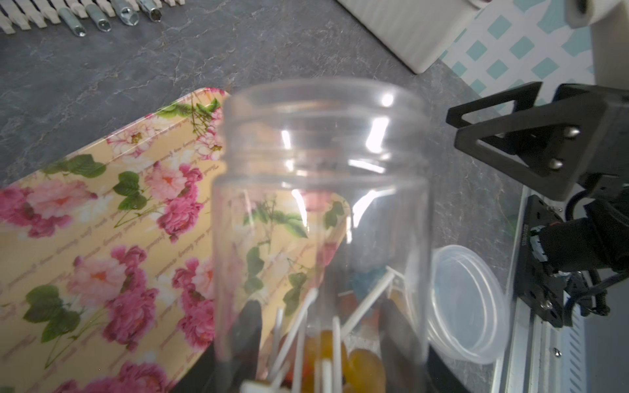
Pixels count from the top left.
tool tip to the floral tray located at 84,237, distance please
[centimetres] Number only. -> 18.8
